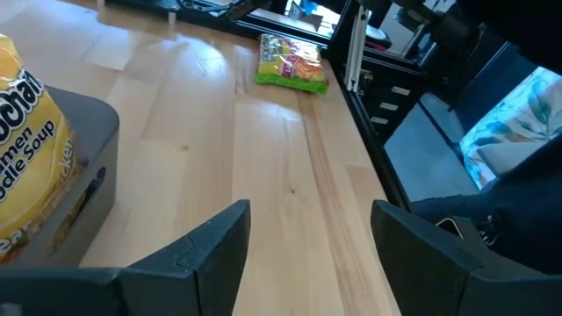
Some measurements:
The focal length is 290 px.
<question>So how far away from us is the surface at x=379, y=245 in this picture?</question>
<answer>0.098 m</answer>
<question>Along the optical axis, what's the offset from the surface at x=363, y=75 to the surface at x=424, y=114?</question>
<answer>2.031 m</answer>
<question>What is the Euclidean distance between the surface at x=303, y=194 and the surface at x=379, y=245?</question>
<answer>0.211 m</answer>
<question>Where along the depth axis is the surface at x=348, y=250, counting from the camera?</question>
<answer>0.277 m</answer>
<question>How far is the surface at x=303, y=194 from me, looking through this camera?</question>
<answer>0.308 m</answer>
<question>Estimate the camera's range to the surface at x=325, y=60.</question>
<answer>0.578 m</answer>
